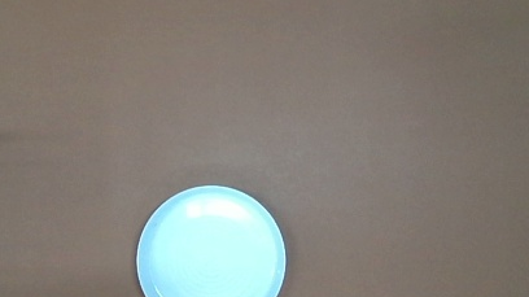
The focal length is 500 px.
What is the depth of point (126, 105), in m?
0.648
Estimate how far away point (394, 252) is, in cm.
64.5
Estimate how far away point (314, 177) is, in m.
0.650
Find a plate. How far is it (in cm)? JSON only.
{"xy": [210, 261], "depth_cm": 63.5}
